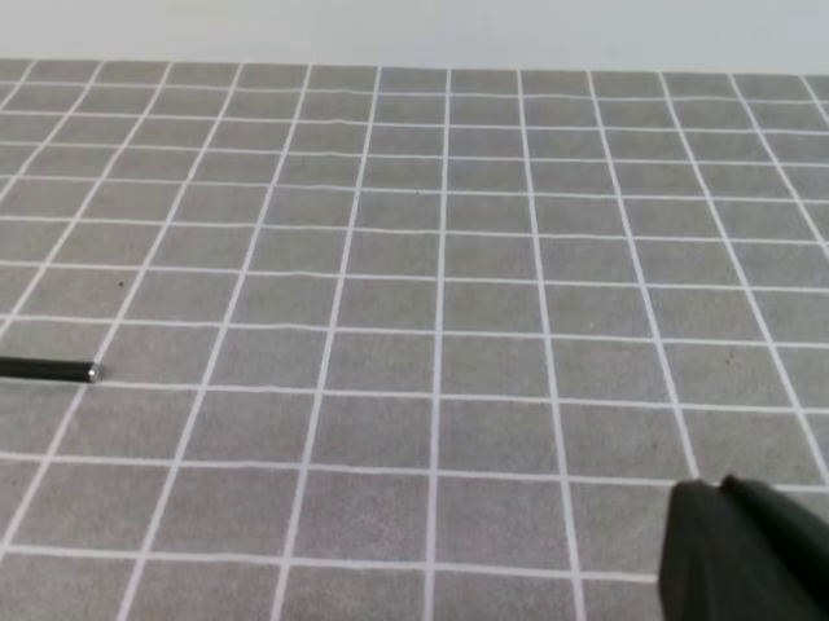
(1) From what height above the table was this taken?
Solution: It's 23.9cm up.
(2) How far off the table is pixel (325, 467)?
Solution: Its height is 0.0cm.
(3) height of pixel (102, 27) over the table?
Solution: It's 2.6cm up.
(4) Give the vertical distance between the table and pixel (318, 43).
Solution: It's 1.7cm up.
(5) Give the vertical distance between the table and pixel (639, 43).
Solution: It's 2.2cm up.
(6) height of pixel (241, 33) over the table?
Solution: Its height is 2.3cm.
